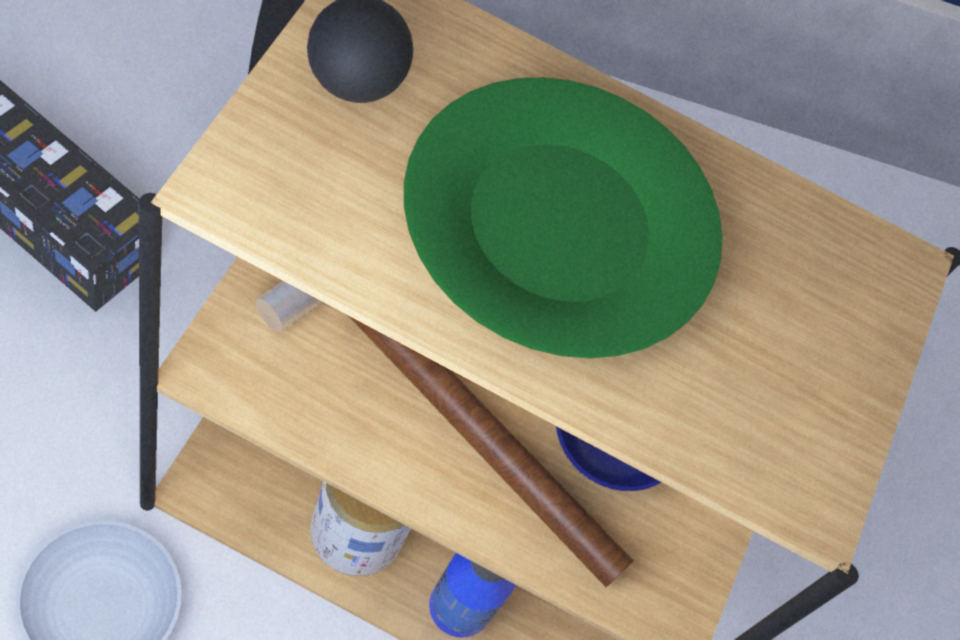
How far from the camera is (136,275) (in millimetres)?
1153

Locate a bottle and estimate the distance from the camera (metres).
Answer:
[467, 597], 0.990 metres

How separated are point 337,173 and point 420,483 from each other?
24.6 cm

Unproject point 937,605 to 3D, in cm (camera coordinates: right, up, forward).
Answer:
(39.2, -24.5, 117.6)

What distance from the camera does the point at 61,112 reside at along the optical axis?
122.0 cm

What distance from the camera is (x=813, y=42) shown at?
144.1 cm

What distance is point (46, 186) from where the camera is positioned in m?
1.103

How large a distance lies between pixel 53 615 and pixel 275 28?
18.64 inches

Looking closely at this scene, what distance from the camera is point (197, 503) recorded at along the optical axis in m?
1.071

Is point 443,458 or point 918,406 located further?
point 918,406

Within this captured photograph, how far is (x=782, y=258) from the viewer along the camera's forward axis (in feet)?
2.508

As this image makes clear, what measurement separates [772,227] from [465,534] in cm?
27.7

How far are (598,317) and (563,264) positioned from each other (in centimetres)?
3.7

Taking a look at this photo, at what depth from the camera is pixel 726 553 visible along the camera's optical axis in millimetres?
910

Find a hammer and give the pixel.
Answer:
(479, 436)

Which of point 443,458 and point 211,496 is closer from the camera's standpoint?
point 443,458

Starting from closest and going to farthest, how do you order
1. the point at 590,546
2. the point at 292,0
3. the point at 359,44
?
1. the point at 359,44
2. the point at 590,546
3. the point at 292,0

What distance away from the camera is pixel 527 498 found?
0.880 m

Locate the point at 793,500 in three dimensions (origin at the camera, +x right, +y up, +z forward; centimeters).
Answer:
(15.9, -9.1, 69.4)
